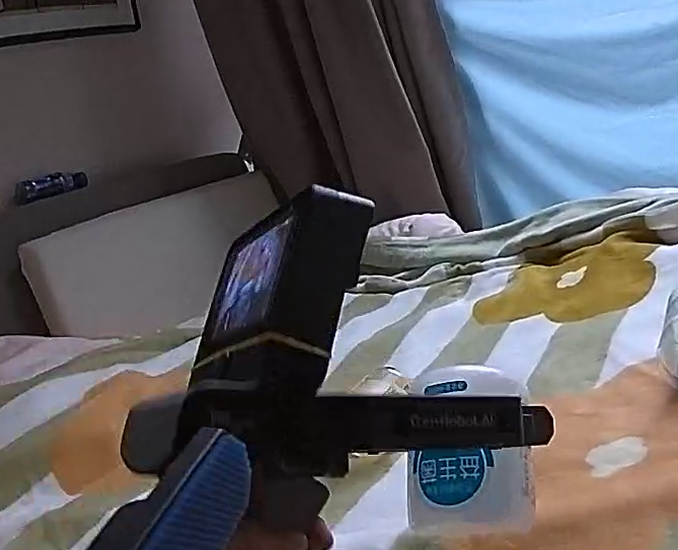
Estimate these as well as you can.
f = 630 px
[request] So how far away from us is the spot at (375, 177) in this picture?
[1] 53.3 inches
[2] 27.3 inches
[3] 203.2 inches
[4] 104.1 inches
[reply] [1] 53.3 inches
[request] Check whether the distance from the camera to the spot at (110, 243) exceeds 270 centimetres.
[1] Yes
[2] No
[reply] [2] No
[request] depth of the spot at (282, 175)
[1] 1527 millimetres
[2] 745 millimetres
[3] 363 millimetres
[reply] [1] 1527 millimetres
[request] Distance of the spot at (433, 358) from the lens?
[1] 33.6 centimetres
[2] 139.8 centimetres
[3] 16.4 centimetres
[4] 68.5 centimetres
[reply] [4] 68.5 centimetres
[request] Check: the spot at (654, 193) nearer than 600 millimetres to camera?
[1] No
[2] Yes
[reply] [1] No
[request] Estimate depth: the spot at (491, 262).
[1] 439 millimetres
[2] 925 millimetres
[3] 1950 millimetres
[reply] [2] 925 millimetres
